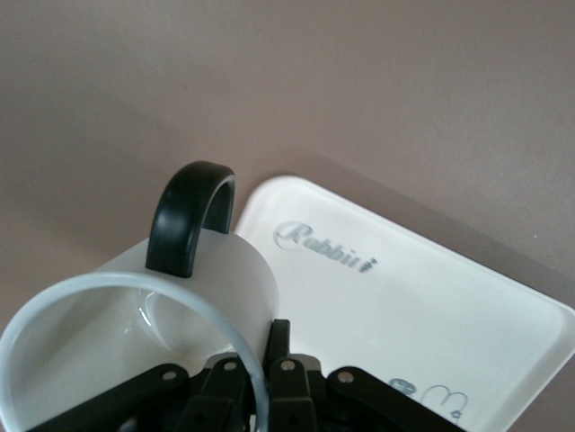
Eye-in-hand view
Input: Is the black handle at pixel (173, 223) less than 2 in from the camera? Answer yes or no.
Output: no
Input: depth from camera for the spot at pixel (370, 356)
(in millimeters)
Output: about 316 mm
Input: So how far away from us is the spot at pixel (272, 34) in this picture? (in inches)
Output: about 9.8 in
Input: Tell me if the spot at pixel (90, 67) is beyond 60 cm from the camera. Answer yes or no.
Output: no
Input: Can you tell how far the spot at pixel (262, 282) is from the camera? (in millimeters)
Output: about 159 mm
